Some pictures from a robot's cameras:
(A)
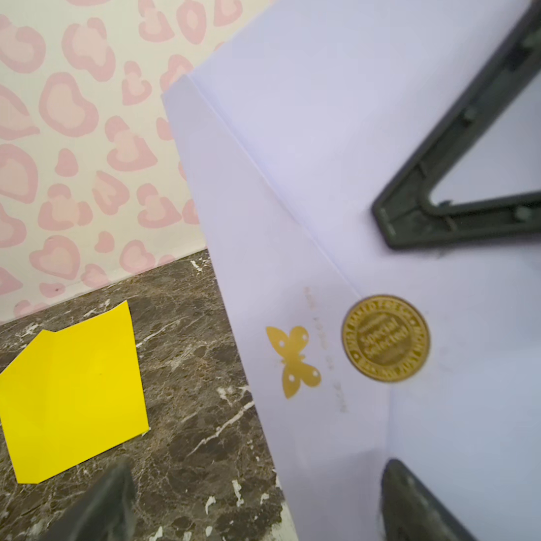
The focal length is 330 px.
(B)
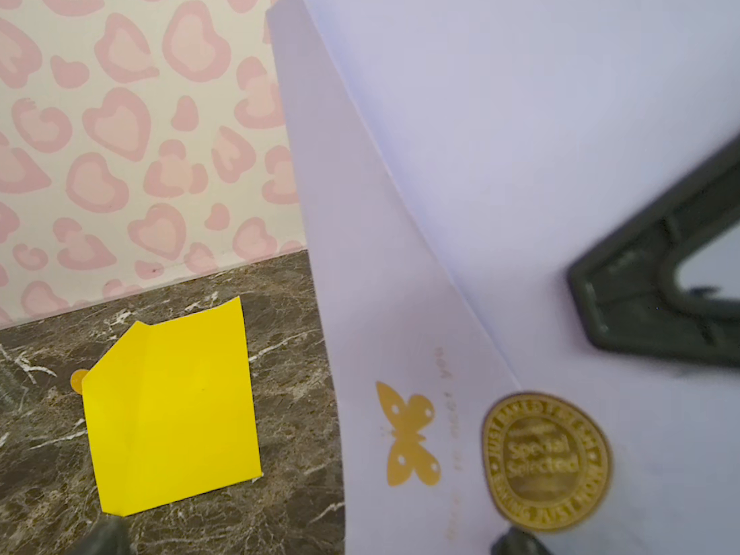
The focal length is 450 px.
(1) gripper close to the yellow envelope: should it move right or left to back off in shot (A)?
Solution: Right
